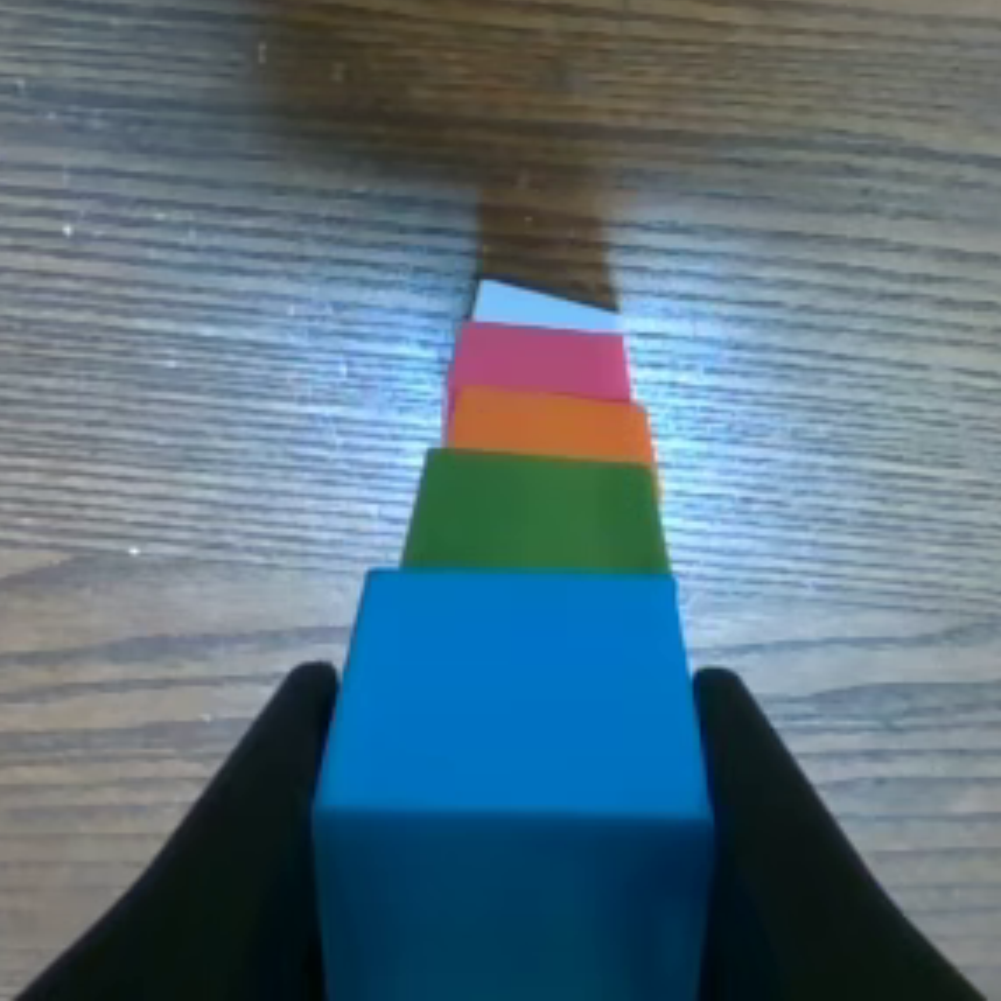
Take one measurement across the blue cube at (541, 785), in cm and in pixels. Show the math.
True span ~ 2.6 cm
Edges: (320, 785), (705, 785)
Apparent span = 705 - 320 = 385 px
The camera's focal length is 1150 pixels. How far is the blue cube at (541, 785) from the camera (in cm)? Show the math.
Depth = focal length * true span / apparent span = 1150 * 2.6 / 385 = 7.8 cm
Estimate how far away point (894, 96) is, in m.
0.189
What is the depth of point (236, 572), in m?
0.226
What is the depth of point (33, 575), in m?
0.228
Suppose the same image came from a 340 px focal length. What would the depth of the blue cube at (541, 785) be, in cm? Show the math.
Depth = focal length * true span / apparent span = 340 * 2.6 / 385 = 2.3 cm
